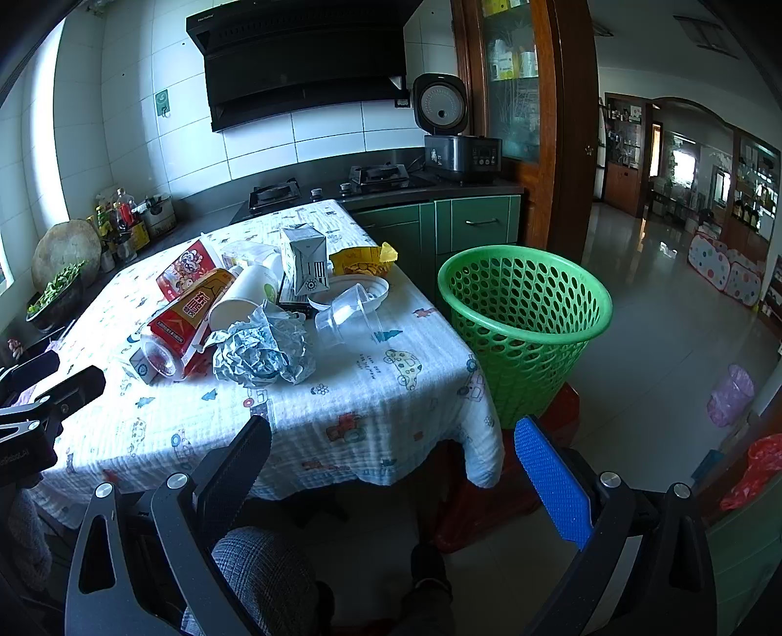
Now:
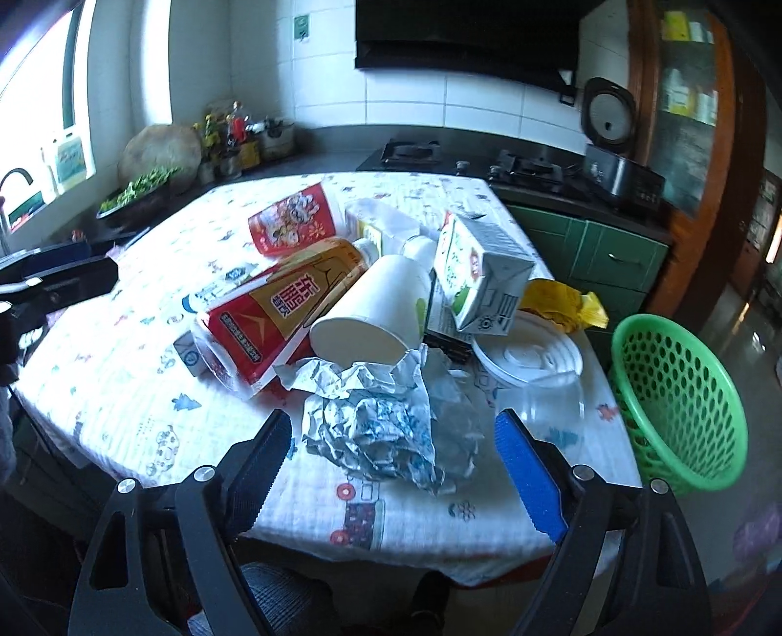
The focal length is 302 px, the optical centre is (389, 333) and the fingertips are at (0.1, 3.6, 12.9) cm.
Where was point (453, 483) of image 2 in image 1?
[300, 366]
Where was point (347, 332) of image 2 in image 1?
[226, 309]
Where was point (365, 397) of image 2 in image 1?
[237, 331]
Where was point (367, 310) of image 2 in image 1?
[233, 294]
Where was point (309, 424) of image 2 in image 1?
[216, 362]
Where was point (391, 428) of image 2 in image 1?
[252, 340]
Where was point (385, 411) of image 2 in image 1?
[248, 333]
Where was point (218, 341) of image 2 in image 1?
[158, 336]
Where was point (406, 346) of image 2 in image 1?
[256, 305]
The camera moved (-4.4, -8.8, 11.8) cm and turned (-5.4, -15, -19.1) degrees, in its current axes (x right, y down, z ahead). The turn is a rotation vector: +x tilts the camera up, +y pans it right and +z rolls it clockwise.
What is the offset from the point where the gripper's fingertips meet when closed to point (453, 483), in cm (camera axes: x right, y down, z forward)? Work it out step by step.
In image 1: (300, 366)
Lens distortion: too large to triangulate
Depth by eye: about 13.7 cm
Right of the camera: about 3.2 cm
Down from the camera: about 7.6 cm
From the fingertips = (right, down, depth) - fingertips = (3.2, 7.6, 13.7) - (0.1, 3.6, 12.9) = (3.1, 4.0, 0.8) cm
Is that point where the fingertips would close? no
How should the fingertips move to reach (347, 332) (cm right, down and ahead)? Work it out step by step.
In image 1: (226, 309)
Lens distortion: too large to triangulate
Depth by eye: about 17.6 cm
Right of the camera = (x - centre x) * depth / focal length = (347 - 389) * 17.6 / 302 = -2.4 cm
Down from the camera = (y - centre y) * depth / focal length = (332 - 333) * 17.6 / 302 = -0.1 cm
From the fingertips = (right, down, depth) - fingertips = (-2.4, -0.1, 17.6) - (0.1, 3.6, 12.9) = (-2.5, -3.7, 4.7) cm
Is that point where the fingertips would close? no
